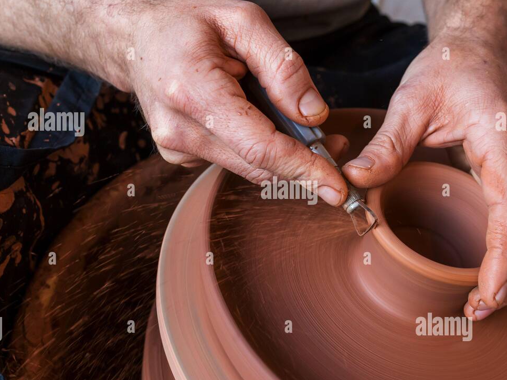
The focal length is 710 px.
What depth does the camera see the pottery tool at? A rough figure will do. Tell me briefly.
The depth of the pottery tool is 17 inches.
